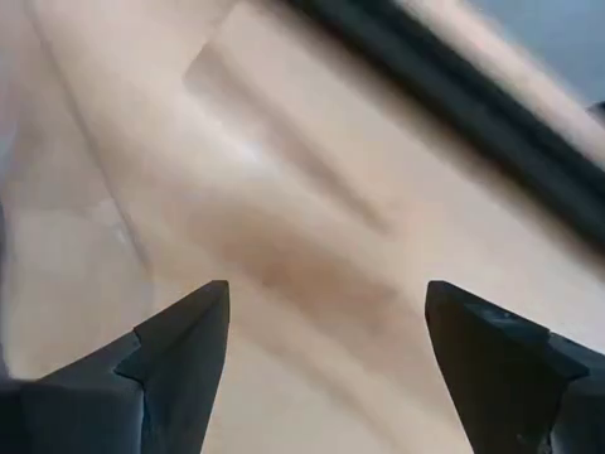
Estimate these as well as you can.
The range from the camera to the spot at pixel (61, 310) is 6.1 in.
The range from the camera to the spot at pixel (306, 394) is 6.6 in.
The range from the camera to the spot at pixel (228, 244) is 6.3 in.
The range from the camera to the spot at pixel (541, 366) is 2.6 in.
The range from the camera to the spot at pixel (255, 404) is 6.5 in.
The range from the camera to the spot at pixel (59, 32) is 5.8 in.
